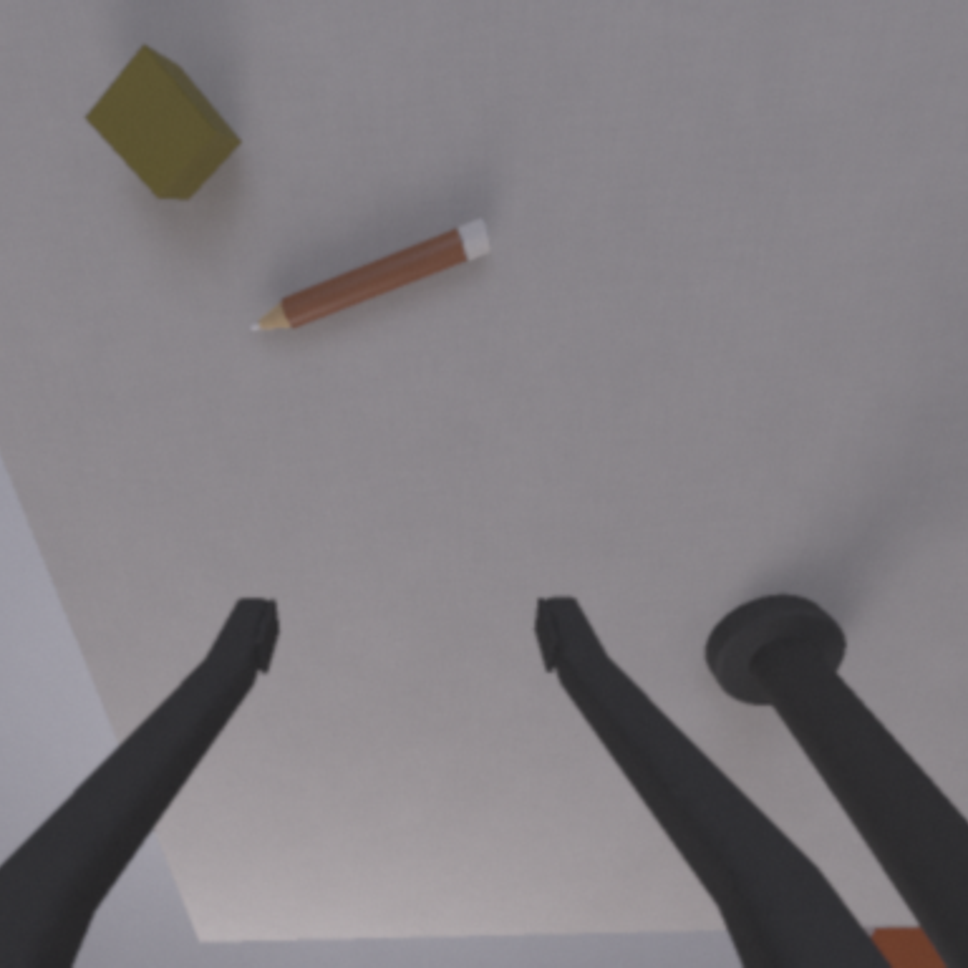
gripper to point (427, 462): go left or go right?
Answer: Right.
Is the gripper pointing at the marker near (379, 276) tightly enough, meaning within 2 centimetres? Reply YES or NO.
Answer: NO.
Quick one: fingertip distance to the cube near (162, 127)?
Answer: About 24.3 centimetres.
to get to point (792, 195), which way does the gripper go and how far on each axis
Answer: Right: 20.0 centimetres, up: 9.1 centimetres, forward: 21.8 centimetres.
TCP to point (510, 137), side/vertical/depth components?
Answer: Right: 5.2 centimetres, up: 11.7 centimetres, forward: 22.2 centimetres.
Estimate how far from the lens the marker near (379, 276) is.
Answer: About 29.8 centimetres.
How far forward of the tool tip is point (427, 462), along the tool axis?
Answer: About 21.7 centimetres.
